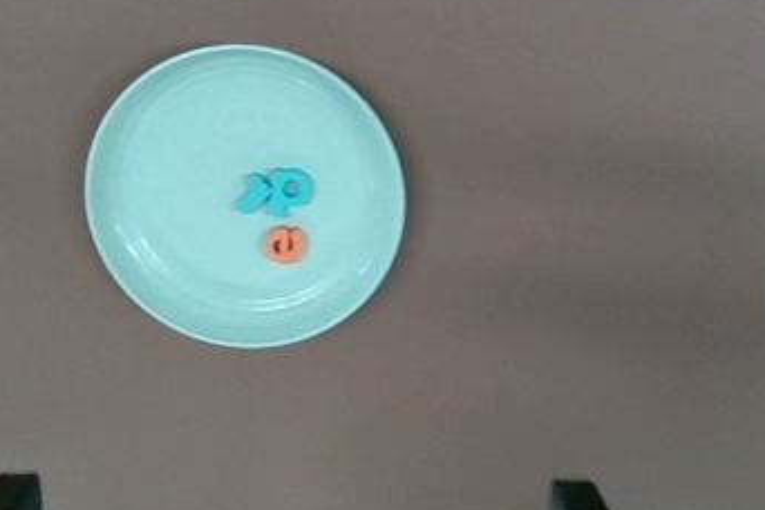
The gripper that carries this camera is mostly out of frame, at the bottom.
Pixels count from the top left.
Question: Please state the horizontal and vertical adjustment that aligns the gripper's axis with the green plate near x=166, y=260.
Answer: left by 11.3 centimetres / down by 3.7 centimetres

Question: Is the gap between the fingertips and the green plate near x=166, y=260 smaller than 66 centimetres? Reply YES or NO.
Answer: YES

